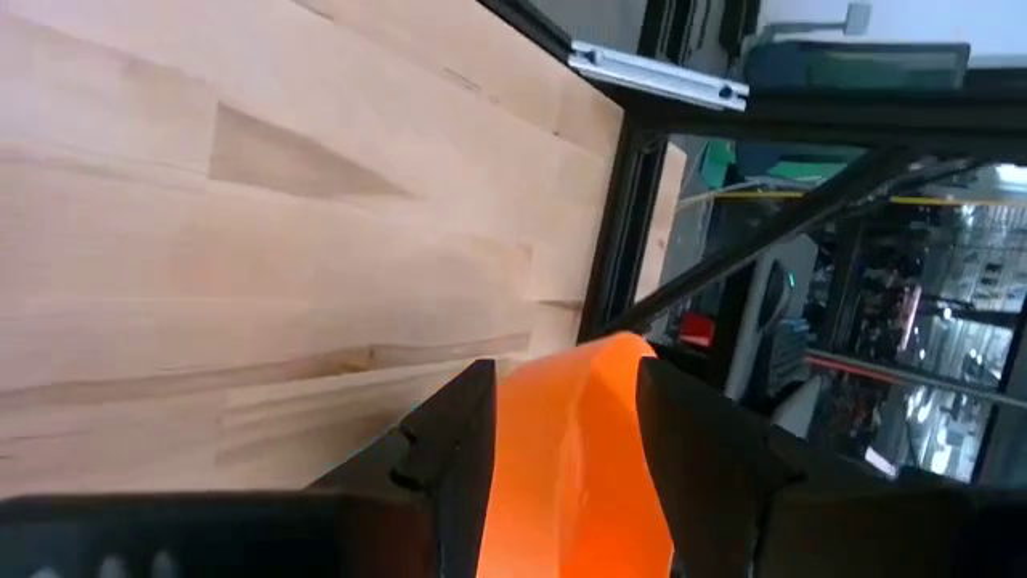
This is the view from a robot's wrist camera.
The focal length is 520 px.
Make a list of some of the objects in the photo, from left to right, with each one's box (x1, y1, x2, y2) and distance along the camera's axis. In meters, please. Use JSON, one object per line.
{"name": "black metal frame", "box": [478, 0, 1027, 340], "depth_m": 0.374}
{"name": "silver metal rail", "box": [568, 40, 749, 111], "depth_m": 0.429}
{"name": "computer monitor", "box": [708, 234, 818, 400], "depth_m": 0.959}

